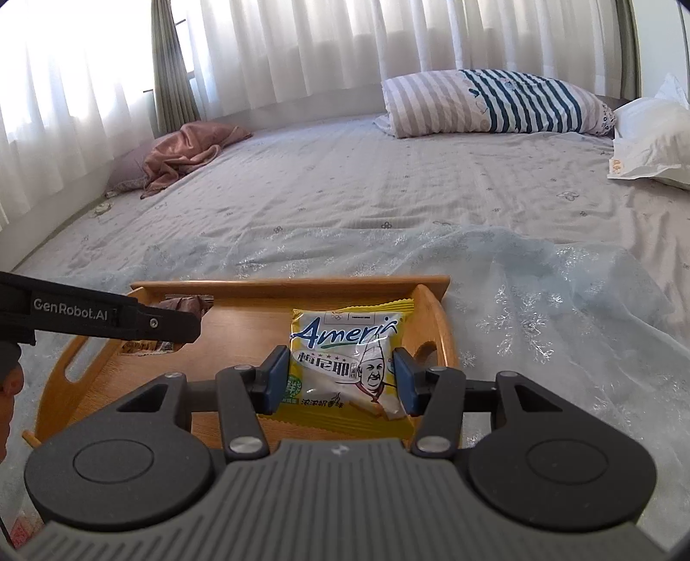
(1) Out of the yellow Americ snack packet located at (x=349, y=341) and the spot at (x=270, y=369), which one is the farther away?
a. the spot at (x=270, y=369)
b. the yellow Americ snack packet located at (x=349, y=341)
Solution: b
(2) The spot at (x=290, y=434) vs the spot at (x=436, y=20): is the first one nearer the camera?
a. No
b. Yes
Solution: b
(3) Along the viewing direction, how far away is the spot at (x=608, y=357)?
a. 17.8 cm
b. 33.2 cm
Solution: a
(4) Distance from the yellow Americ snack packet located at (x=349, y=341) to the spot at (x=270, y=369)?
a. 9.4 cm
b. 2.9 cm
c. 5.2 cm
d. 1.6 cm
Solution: c
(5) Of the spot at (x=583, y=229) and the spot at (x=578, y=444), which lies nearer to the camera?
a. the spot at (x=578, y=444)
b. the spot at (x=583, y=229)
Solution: a
